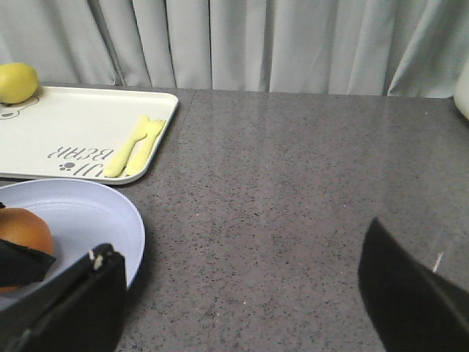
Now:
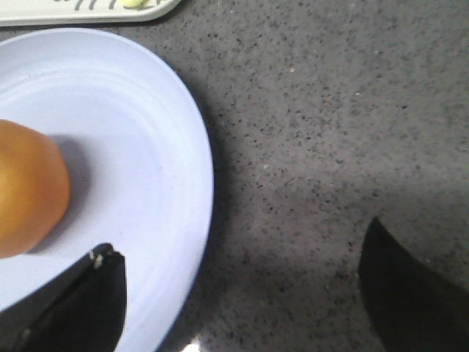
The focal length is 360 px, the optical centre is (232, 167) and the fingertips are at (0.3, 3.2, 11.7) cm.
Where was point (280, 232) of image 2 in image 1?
[177, 292]
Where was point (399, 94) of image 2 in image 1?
[251, 229]
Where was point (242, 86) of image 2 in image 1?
[168, 220]
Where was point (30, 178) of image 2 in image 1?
[37, 238]
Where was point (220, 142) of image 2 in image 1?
[150, 246]
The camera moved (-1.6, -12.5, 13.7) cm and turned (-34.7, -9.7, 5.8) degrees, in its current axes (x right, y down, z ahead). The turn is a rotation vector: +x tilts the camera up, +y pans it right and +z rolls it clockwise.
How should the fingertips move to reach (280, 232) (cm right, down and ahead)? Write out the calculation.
Same point in image 1: (177, 292)
Lens distortion: small
With the camera's turn undone = (177, 292) rotated by (34.7, 9.7, -5.8) degrees = (242, 68)
Disparity in y = 68 - 232 = -164 px
Pixels from centre = 68 - 167 = -99 px
Depth = (focal length * move down - pixels from centre * move ahead) / disparity = (360 * (-12.5) - (-99) * 13.7) / (-164) = (-4500 - (-1356.3)) / (-164) = -3143.7 / (-164) = 19.2 cm
Right of the camera = (x - centre x) * depth / focal length = (280 - 232) * 19.2 / 360 = 2.6 cm
Down from the camera = (y - centre y) * depth / focal length = (232 - 167) * 19.2 / 360 = 3.5 cm
Offset = (right, down, depth) - fingertips = (2.6, 3.5, 19.2) - (0.3, 3.2, 11.7) = (2.3, 0.3, 7.5) cm
Between the fingers? no
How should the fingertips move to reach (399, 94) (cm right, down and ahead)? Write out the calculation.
Same point in image 1: (251, 229)
Lens distortion: small
With the camera's turn undone = (251, 229) rotated by (34.7, 9.7, -5.8) degrees = (314, -8)
Disparity in y = -8 - 94 = -102 px
Pixels from centre = -8 - 167 = -175 px
Depth = (focal length * move down - pixels from centre * move ahead) / disparity = (360 * (-12.5) - (-175) * 13.7) / (-102) = (-4500 - (-2397.5)) / (-102) = -2102.5 / (-102) = 20.6 cm
Right of the camera = (x - centre x) * depth / focal length = (399 - 232) * 20.6 / 360 = 9.6 cm
Down from the camera = (y - centre y) * depth / focal length = (94 - 167) * 20.6 / 360 = -4.2 cm
Offset = (right, down, depth) - fingertips = (9.6, -4.2, 20.6) - (0.3, 3.2, 11.7) = (9.3, -7.4, 8.9) cm
Between the fingers? no
